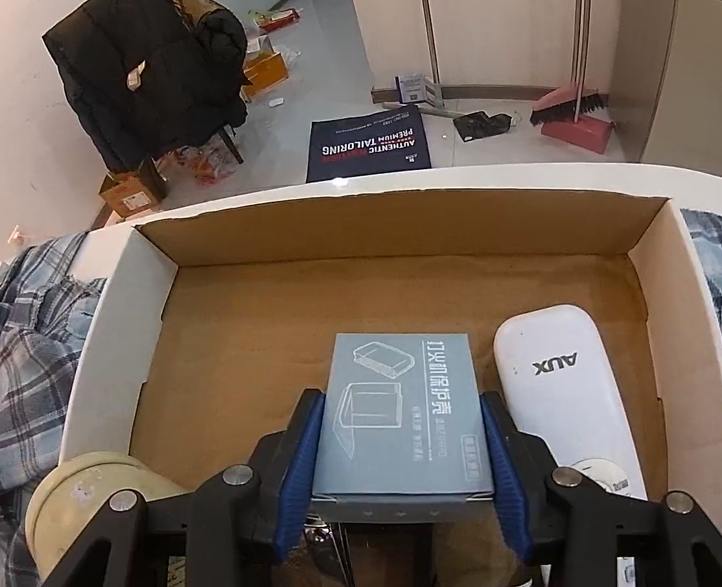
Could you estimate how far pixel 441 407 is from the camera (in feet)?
0.360

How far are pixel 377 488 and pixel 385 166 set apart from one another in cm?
129.6

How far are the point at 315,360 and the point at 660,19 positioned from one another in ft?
3.811

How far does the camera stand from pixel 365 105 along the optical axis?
60.80 inches

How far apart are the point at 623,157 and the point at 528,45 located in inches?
20.64

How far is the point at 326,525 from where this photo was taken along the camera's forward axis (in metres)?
0.108

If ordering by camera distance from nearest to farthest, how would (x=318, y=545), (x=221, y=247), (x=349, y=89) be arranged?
(x=318, y=545) < (x=221, y=247) < (x=349, y=89)

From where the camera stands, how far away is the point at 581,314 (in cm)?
12.9

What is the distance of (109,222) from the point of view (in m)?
1.609

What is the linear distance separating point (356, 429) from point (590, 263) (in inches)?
4.66

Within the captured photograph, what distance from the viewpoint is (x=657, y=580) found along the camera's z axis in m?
0.043

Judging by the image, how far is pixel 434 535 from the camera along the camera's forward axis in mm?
116

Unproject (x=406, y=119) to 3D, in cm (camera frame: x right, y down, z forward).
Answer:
(16.4, -66.3, 140.8)

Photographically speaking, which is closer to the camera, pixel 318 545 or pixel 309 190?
pixel 318 545

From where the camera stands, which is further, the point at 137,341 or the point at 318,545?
the point at 137,341

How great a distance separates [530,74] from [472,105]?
26.4cm

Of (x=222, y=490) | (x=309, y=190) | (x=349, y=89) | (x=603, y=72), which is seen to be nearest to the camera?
(x=222, y=490)

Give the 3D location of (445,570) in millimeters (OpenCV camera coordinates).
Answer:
(27, 94, 109)

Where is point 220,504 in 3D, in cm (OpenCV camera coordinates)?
(-2.8, 4.1, 6.7)

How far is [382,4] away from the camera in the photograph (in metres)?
1.140

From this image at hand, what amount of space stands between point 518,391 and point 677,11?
104.6 centimetres

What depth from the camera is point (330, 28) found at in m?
2.181

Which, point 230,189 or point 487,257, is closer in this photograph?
point 487,257
